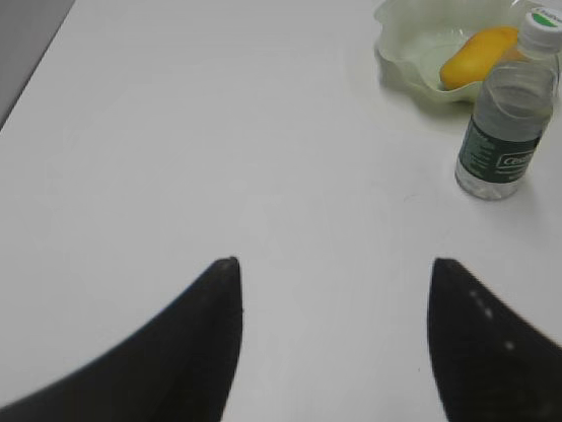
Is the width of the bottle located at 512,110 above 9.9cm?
nope
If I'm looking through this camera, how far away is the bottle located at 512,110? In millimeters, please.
The camera is 378mm from the bottle located at 512,110.
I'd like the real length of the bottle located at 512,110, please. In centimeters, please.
Maybe 17cm.
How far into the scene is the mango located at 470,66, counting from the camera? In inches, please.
About 20in from the camera.
